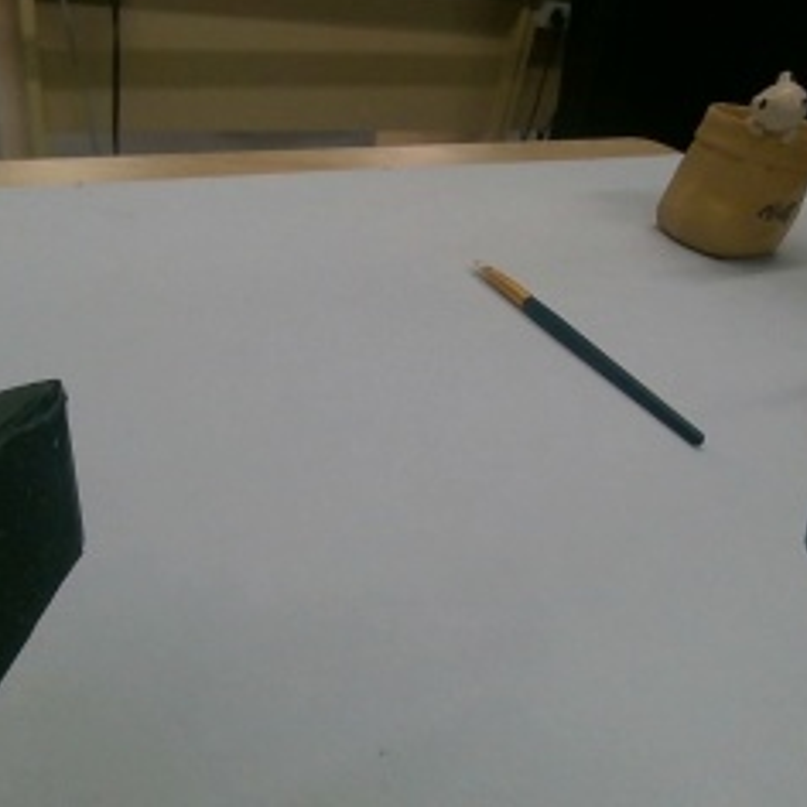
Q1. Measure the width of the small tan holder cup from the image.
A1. 0.073 metres.

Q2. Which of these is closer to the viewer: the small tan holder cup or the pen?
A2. The pen.

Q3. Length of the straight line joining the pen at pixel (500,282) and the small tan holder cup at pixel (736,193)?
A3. 0.176 metres.

